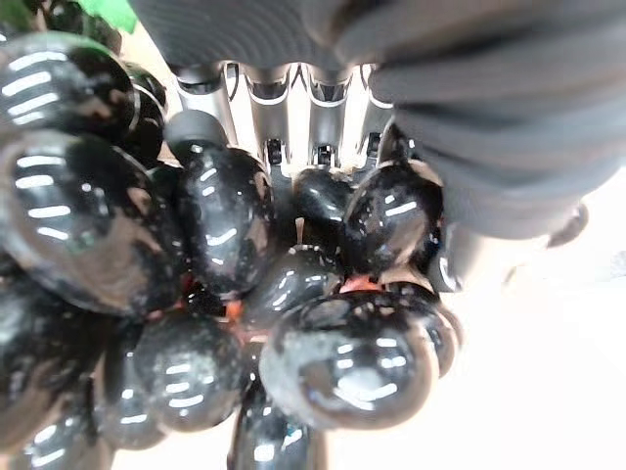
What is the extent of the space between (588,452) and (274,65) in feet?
0.649

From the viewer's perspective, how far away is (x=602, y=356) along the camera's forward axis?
143 mm

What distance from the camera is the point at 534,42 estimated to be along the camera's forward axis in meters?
0.038

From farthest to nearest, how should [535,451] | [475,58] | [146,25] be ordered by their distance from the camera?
[535,451] > [146,25] > [475,58]

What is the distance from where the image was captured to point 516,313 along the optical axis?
0.144m

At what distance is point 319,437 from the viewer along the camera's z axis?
7.4 cm

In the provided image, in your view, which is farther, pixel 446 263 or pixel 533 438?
pixel 533 438

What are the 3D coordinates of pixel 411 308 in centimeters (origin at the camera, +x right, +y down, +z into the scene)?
(2.0, 1.2, 6.6)

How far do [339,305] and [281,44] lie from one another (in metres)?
0.052

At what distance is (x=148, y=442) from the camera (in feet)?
0.209

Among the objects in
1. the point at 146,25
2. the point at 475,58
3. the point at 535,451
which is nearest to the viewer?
the point at 475,58

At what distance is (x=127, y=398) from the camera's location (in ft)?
0.200

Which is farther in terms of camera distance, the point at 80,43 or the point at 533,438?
the point at 533,438

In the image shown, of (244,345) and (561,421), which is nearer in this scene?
(244,345)

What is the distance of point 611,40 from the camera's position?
1.46 inches

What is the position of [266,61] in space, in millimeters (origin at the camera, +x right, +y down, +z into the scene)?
(-11, -40, 64)

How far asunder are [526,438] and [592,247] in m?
0.101

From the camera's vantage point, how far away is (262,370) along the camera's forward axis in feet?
0.208

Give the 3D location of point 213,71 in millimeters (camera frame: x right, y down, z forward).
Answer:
(-29, -49, 84)

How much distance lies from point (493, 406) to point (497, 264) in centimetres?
10.4

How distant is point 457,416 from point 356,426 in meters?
0.110

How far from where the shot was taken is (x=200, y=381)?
5.8 centimetres

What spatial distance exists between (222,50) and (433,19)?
4.4cm
